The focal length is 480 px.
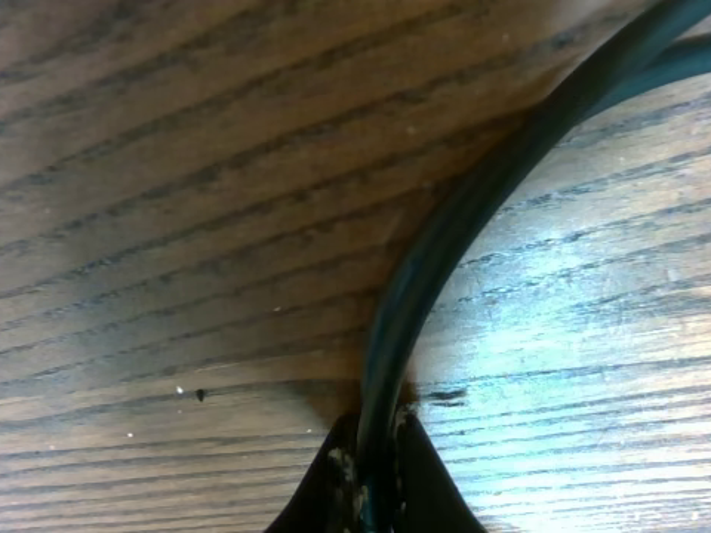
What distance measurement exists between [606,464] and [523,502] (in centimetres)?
2.1

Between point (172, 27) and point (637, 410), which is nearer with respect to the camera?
point (172, 27)

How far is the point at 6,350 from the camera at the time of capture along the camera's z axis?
0.305ft

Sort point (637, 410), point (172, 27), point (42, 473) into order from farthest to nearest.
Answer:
1. point (42, 473)
2. point (637, 410)
3. point (172, 27)

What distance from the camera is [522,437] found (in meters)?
0.09

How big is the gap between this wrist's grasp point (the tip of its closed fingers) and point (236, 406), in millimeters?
29

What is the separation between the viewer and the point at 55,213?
0.249 ft

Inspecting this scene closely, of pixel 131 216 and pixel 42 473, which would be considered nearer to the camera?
pixel 131 216

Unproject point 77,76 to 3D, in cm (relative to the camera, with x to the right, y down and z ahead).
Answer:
(-3.6, -2.5, 6.4)

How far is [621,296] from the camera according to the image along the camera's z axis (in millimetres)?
74

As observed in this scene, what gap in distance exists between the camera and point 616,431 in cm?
9.1

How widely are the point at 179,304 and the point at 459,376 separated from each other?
0.05 m

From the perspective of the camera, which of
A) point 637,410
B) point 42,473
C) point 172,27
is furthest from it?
point 42,473

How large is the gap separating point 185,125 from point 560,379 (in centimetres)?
7.4

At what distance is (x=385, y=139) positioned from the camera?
0.211ft

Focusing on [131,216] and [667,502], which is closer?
[131,216]

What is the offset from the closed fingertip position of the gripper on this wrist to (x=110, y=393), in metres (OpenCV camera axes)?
(-0.053, -0.009, 0.002)

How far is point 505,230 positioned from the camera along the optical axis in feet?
0.23

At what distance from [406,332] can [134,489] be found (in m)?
0.08

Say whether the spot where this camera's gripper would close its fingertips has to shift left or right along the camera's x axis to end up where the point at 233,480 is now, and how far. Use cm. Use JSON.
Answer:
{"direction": "left", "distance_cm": 3.3}

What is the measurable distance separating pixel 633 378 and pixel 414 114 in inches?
2.44

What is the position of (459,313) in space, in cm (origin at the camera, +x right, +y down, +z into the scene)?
(1.7, 0.8, 7.9)

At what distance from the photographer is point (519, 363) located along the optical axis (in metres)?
0.08

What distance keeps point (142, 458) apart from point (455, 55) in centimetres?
10.2

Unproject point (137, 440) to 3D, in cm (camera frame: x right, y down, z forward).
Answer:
(-4.6, 3.7, 10.5)

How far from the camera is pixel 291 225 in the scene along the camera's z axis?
0.07 meters

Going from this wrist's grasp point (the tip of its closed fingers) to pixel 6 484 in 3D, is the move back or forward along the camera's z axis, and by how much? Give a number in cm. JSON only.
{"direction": "forward", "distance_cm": 2.2}
